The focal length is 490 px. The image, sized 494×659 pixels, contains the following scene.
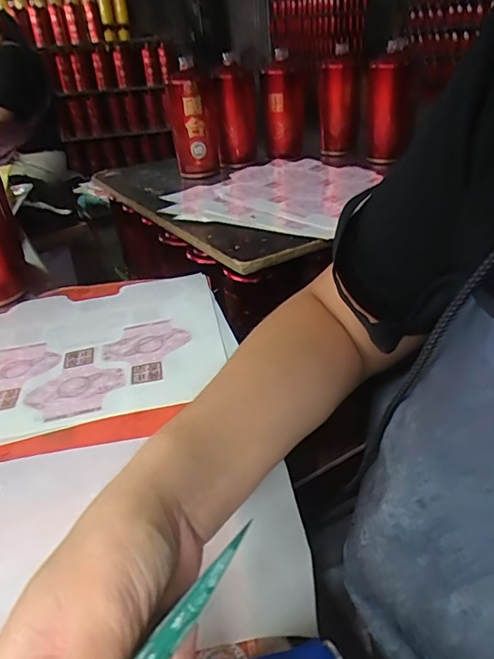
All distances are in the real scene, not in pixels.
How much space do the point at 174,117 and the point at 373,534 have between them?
2.436 feet

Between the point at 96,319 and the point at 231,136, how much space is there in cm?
49.7

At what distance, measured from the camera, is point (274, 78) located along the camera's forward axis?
2.655ft

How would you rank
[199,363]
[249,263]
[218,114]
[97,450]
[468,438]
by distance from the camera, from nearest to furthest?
[468,438] → [97,450] → [199,363] → [249,263] → [218,114]

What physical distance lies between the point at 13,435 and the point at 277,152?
2.352 ft

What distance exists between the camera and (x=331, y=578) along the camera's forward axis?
36.2 centimetres

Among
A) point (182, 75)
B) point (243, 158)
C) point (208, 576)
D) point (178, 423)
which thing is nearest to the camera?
point (208, 576)

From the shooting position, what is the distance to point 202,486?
9.55 inches

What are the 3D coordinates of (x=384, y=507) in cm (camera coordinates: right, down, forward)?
(7.1, 9.2, 25.1)

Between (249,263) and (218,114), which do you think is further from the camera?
(218,114)

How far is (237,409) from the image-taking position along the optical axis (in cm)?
27.9

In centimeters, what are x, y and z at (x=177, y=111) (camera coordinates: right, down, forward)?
(-11.5, -36.2, 80.3)

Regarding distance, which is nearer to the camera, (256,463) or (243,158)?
(256,463)

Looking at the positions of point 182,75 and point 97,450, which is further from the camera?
point 182,75

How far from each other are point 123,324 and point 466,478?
41.3 centimetres

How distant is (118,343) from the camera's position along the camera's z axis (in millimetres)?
510

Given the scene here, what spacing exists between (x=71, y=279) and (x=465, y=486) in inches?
70.45

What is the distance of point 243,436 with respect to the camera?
0.27m

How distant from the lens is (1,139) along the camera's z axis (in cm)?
165.2

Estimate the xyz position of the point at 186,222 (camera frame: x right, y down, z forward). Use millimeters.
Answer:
(-84, -148, 675)

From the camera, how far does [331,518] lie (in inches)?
16.65

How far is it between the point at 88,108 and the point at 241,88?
1.42 m

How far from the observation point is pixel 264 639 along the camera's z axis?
253 millimetres
